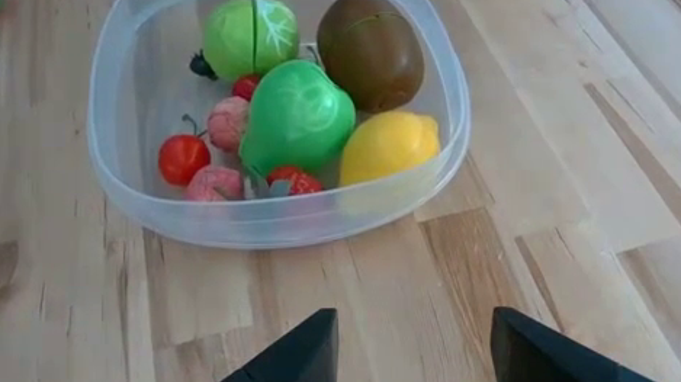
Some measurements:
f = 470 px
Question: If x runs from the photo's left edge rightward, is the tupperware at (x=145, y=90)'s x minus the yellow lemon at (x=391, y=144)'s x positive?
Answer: No.

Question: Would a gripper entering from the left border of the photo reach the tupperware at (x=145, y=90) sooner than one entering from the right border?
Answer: Yes.

